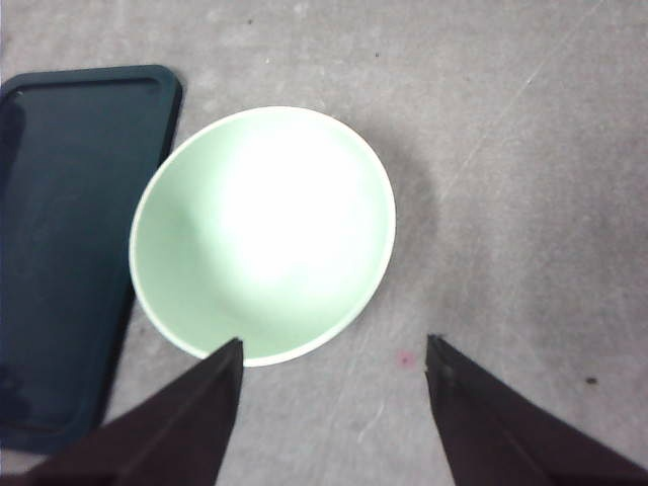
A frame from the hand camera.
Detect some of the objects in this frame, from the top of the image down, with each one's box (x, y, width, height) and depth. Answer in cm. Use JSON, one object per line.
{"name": "dark blue tray", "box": [0, 66, 182, 387], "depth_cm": 33.0}
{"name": "light green bowl", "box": [130, 107, 265, 260], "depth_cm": 28.6}

